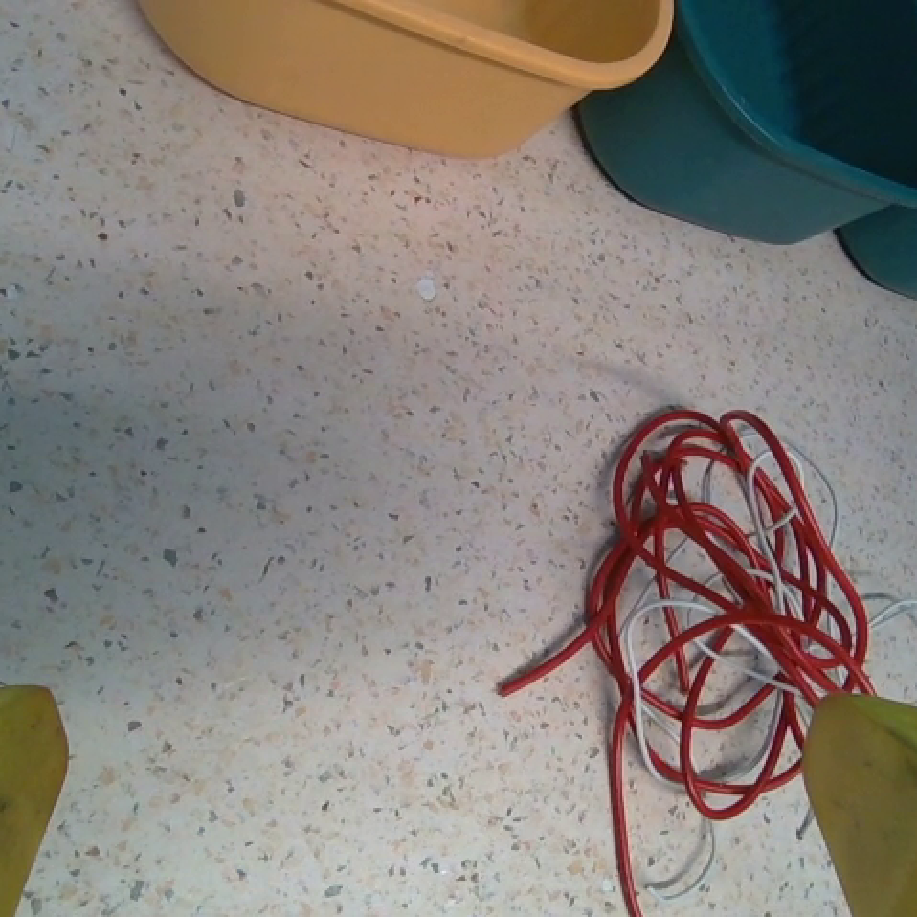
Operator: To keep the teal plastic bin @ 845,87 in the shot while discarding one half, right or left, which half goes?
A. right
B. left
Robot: B
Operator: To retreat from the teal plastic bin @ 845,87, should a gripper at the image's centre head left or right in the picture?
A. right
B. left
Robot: B
